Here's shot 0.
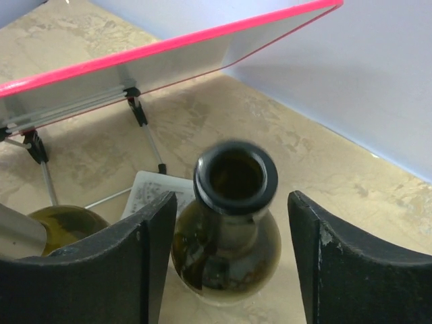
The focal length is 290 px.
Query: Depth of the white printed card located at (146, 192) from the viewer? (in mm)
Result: 405
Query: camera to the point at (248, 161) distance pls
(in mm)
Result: 105
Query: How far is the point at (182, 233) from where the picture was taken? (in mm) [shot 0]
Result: 178
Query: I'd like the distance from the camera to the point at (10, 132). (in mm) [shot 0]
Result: 320
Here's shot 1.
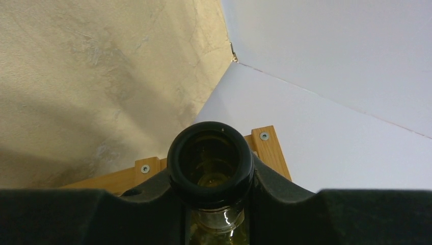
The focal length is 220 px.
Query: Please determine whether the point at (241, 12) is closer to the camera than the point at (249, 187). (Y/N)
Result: N.
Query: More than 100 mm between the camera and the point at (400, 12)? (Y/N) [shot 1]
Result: Y.
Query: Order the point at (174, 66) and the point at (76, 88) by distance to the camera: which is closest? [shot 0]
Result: point at (76, 88)
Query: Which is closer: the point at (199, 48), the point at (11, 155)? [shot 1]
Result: point at (11, 155)
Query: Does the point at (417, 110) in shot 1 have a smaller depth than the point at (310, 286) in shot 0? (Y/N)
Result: N.
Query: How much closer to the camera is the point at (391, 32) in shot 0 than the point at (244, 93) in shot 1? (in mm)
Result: 154
